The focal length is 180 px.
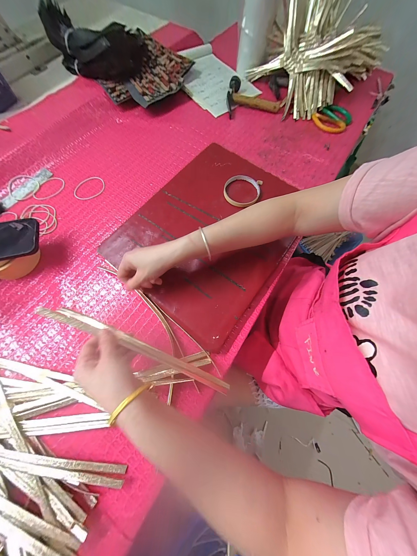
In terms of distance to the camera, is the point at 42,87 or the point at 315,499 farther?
the point at 42,87

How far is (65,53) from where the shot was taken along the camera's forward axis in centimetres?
50.1

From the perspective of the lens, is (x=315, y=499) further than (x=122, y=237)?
No

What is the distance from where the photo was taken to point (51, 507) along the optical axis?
23.0 centimetres

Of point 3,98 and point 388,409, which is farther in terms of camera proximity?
point 3,98

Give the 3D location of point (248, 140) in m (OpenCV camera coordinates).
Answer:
(0.111, -0.381, 0.492)

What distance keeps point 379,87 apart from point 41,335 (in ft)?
3.860

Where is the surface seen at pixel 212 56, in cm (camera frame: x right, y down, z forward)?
(1.3, -74.0, 59.3)

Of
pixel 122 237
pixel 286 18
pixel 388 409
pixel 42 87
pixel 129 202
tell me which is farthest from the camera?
pixel 42 87

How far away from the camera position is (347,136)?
1.633ft

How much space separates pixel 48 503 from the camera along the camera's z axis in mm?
231

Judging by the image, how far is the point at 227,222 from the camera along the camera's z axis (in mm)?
272

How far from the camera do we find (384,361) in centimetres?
17.1

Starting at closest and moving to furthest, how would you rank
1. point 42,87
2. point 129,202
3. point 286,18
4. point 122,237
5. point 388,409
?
point 388,409 < point 122,237 < point 129,202 < point 286,18 < point 42,87

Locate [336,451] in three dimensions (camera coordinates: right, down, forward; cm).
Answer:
(64.2, 86.7, 89.0)

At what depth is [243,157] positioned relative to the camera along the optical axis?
0.468 meters

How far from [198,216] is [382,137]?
1.376 metres

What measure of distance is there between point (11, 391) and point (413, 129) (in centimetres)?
192.4

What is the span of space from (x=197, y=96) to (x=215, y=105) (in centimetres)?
6.3

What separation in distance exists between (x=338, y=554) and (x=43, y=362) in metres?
0.429

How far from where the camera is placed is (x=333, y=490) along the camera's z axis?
179 mm

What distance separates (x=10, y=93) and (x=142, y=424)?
81.9 cm

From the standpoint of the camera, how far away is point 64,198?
0.423 metres
